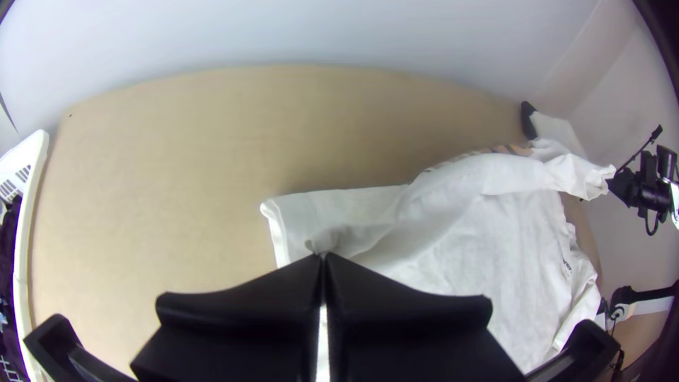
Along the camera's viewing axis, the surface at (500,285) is 228 mm out.
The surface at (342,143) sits 271 mm from the camera.
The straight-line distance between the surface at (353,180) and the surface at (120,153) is 265 mm.
